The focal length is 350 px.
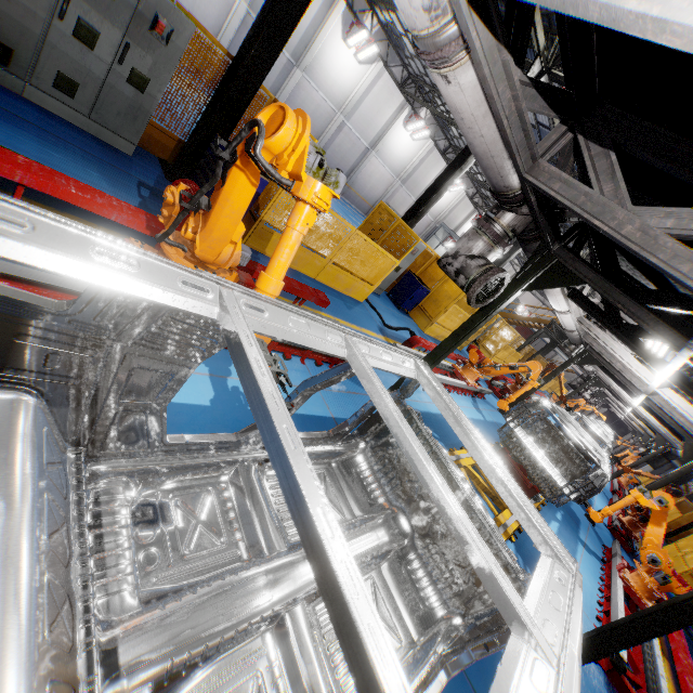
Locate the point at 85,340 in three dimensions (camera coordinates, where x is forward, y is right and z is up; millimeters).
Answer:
(1239, -935, 21)

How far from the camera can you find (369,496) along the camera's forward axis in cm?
325

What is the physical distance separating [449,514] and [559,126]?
369 centimetres

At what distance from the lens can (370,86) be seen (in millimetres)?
23219

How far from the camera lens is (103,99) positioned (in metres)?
5.14

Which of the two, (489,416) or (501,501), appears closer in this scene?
(501,501)

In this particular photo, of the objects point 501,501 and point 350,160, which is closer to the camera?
point 501,501

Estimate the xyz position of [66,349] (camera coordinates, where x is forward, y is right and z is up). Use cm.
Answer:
(123, -99, -1)

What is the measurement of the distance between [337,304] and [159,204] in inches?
156

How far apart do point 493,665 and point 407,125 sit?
99.9ft

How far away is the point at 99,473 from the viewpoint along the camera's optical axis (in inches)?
70.4

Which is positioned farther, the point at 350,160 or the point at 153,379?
the point at 350,160

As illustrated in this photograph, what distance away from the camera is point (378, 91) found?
23719 mm

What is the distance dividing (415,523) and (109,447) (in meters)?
2.46

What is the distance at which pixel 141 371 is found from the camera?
148 centimetres

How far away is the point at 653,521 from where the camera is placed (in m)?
7.40

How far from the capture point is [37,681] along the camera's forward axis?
0.86m

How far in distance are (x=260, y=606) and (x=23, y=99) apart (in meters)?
6.83

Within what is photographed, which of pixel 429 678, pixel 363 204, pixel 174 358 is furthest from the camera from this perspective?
pixel 363 204

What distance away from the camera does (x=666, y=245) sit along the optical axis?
8.69 ft

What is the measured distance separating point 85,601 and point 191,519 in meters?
0.78

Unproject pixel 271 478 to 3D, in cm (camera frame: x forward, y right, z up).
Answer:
(270, -59, -103)

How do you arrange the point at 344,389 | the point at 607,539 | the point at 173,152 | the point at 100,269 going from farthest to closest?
the point at 607,539 > the point at 173,152 > the point at 344,389 > the point at 100,269
